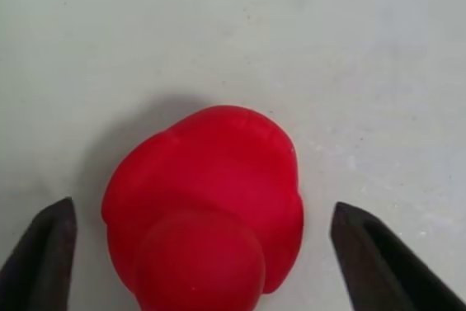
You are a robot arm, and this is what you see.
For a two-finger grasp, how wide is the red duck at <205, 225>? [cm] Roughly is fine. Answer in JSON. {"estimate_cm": 5}
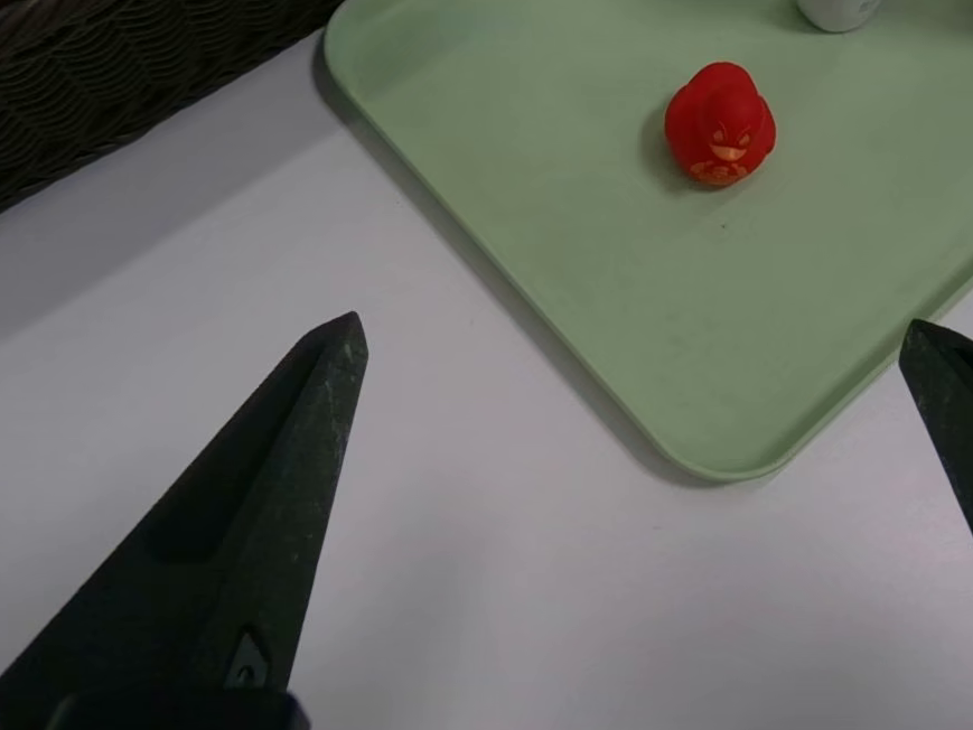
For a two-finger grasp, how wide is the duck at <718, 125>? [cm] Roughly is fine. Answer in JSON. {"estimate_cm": 4}
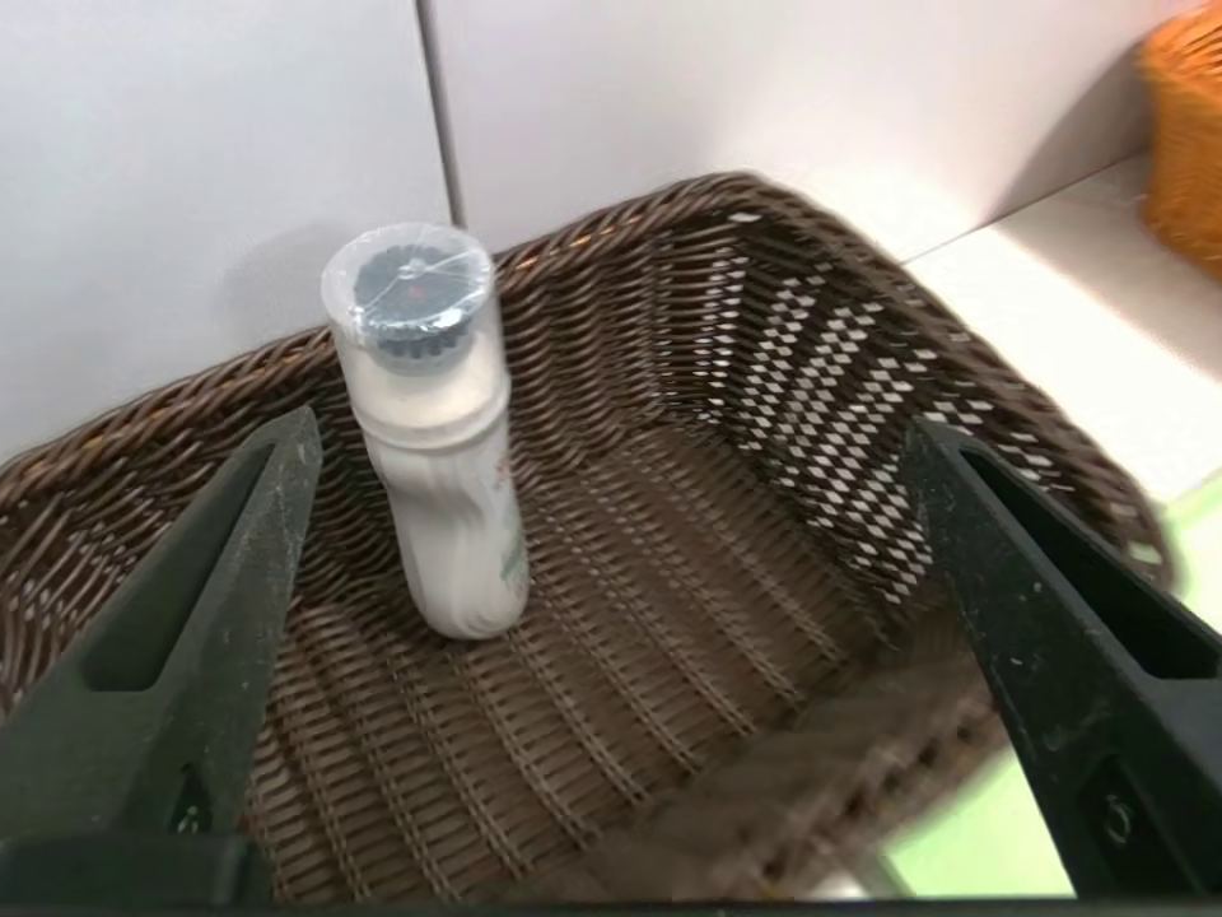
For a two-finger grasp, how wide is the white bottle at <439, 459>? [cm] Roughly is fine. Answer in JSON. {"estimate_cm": 4}
